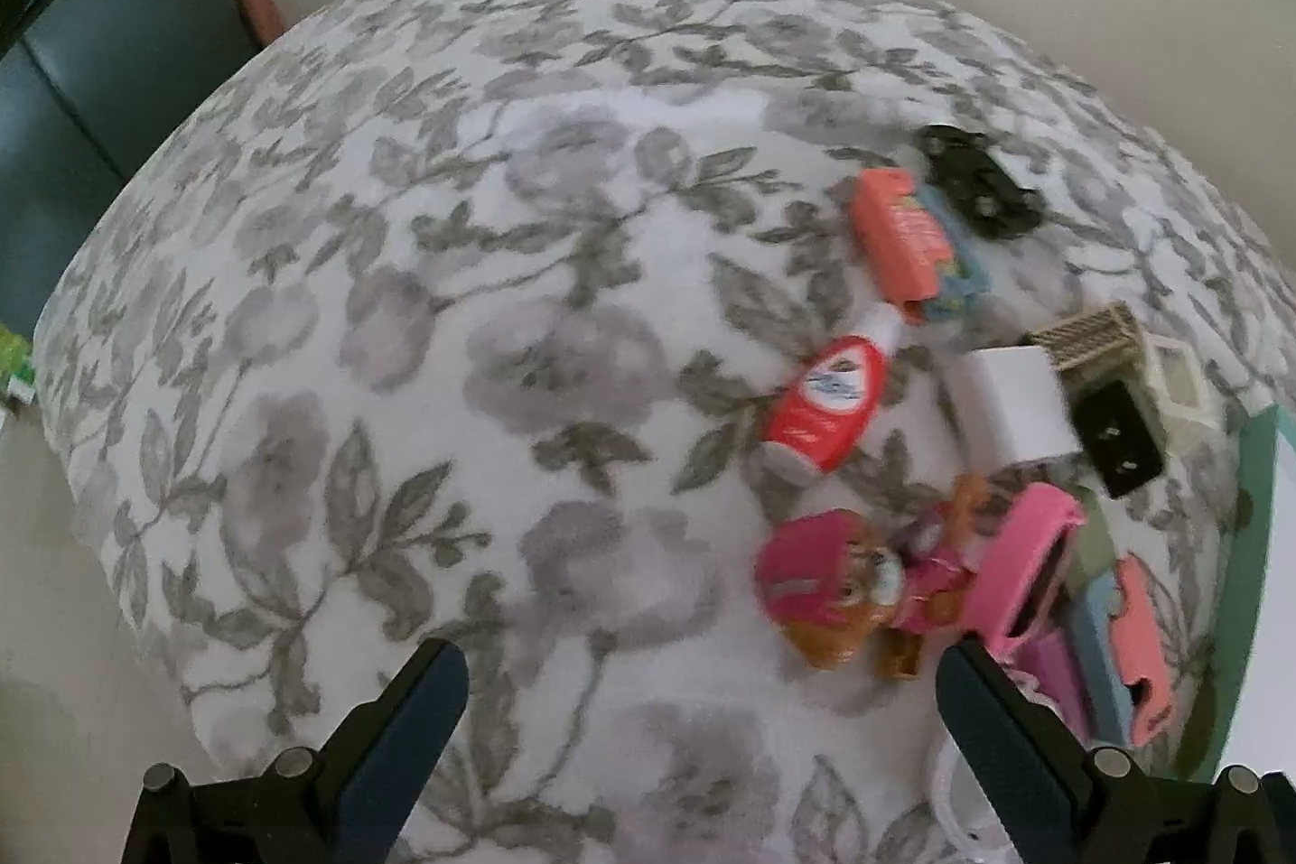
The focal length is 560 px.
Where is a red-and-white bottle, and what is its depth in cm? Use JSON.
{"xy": [824, 413], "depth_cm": 16.9}
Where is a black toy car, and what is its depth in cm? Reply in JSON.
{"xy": [1004, 209], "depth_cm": 19.7}
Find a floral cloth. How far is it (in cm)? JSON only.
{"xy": [437, 336], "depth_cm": 19.4}
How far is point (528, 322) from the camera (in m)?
0.196
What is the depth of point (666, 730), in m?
0.159
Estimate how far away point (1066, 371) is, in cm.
19.6
